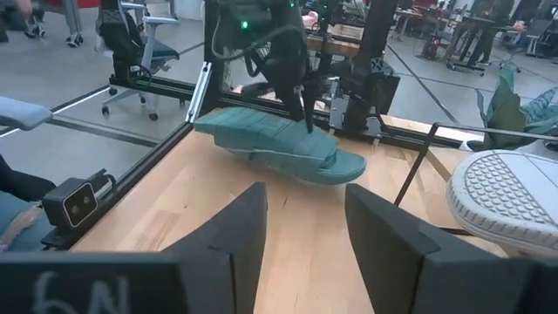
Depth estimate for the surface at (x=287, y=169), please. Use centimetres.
approximately 47.7 cm

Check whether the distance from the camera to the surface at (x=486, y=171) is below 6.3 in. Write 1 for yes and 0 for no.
0

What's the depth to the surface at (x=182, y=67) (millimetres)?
approximately 2942 mm

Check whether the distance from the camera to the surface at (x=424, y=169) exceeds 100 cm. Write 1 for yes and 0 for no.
0

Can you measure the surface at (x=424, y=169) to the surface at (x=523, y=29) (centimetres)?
approximately 589.4 cm

